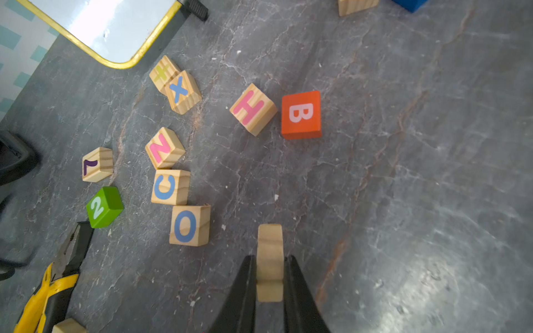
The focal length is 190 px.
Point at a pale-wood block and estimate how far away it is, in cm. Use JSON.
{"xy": [165, 149], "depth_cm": 18.0}
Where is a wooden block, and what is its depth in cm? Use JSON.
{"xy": [191, 217], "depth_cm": 15.5}
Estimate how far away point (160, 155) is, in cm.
18.0
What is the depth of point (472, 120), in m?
0.117
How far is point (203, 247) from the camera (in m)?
0.163
